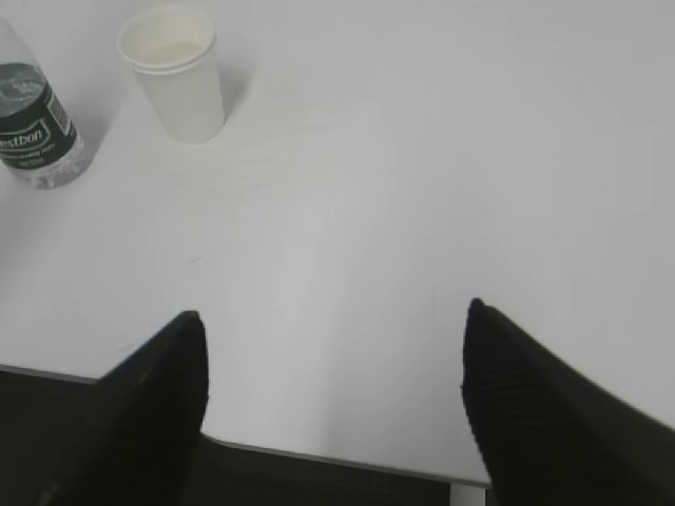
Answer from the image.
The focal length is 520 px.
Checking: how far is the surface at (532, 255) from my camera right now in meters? That's 0.394 metres.
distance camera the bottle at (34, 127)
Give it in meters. Approximately 0.382 metres.
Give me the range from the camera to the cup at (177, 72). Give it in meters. Roughly 0.397 metres from the viewpoint.
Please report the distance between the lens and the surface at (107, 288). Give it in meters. The camera is 0.381 metres from the surface at (107, 288).
